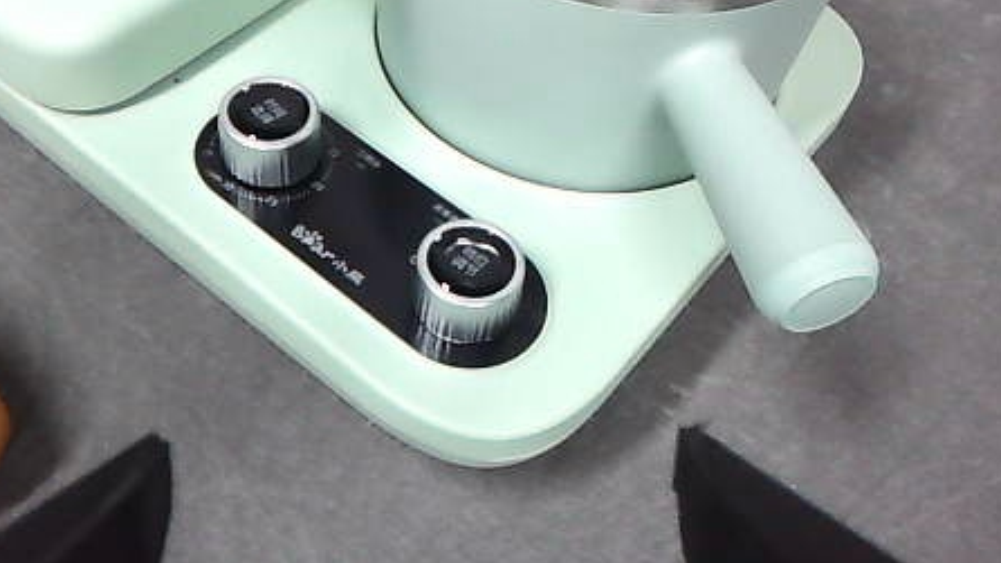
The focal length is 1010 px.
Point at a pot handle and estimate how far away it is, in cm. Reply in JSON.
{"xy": [804, 261], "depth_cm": 25.1}
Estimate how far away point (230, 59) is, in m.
0.37
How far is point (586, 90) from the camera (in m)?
0.31
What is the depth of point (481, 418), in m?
0.29
